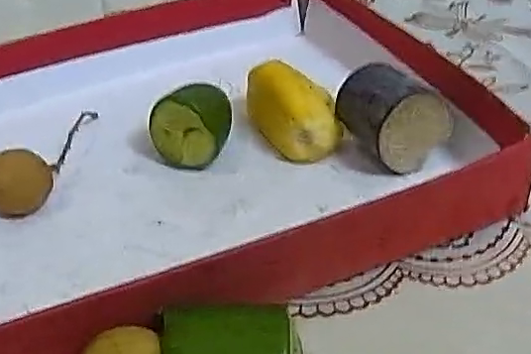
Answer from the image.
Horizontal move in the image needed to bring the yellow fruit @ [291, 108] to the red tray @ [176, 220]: left.
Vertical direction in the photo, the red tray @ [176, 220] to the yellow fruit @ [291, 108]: up.
